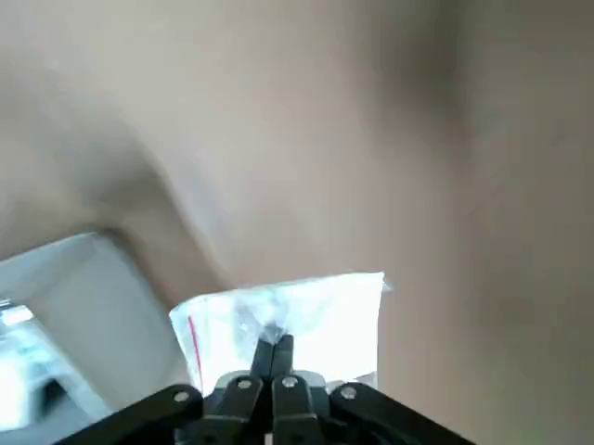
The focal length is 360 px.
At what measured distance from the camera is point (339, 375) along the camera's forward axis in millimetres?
156

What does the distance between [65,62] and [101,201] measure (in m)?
0.12

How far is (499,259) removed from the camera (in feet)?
1.04

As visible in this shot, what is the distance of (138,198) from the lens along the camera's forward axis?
32.0cm

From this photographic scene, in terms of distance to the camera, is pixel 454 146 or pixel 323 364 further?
pixel 454 146

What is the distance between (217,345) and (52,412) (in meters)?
0.34

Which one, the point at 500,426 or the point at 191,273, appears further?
the point at 500,426

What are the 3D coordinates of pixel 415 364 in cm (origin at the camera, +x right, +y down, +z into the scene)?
(12.5, 15.0, 38.0)

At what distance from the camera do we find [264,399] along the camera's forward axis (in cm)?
11.3

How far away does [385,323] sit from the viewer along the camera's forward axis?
35.9cm

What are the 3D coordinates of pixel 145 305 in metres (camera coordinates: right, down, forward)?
(-0.150, 0.080, 0.351)

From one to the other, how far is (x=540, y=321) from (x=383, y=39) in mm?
298

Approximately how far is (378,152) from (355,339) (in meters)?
0.18

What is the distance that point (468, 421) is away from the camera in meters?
0.41

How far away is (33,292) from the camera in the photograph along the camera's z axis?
0.25m

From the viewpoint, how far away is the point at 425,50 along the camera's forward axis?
25.1 centimetres

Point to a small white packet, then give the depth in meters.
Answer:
[288, 315], 0.144 meters

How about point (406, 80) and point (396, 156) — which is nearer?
point (406, 80)
